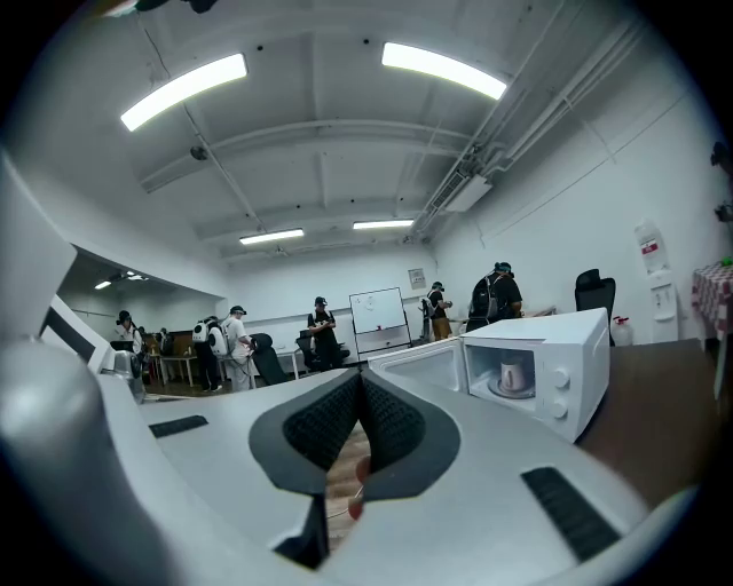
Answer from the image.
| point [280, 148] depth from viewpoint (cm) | 173.4 |
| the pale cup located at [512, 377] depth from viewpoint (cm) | 41.7 |
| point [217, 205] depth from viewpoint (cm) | 241.3 |
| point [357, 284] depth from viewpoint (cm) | 441.4 |
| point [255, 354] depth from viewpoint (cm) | 125.3 |
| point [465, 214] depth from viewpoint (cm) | 339.3 |
